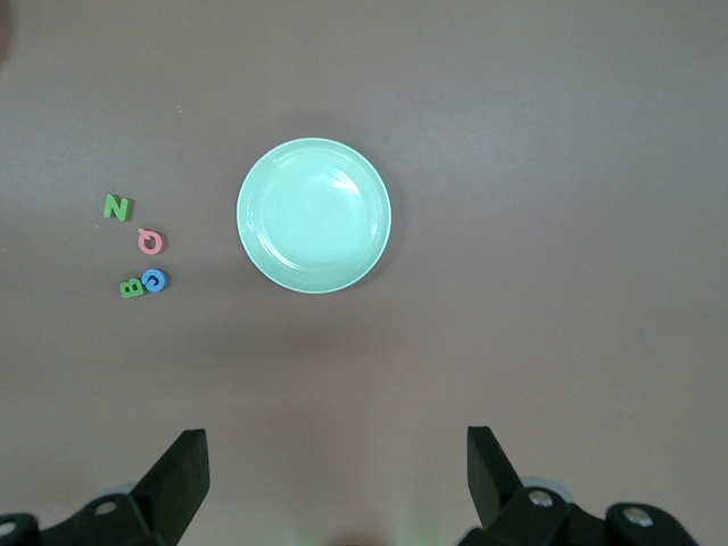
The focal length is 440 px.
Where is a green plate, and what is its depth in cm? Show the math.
Location: (314, 211)
Edges: (259, 160), (369, 270)
Size in the image = sqrt((369 - 259)^2 + (270 - 160)^2) = 156 px
Actual size ≈ 19.8 cm
Depth = focal length * actual size / size in the image = 440 * 19.8 / 156 = 55.8 cm
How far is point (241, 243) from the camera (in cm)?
59.9
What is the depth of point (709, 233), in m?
0.577
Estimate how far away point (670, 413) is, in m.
0.622
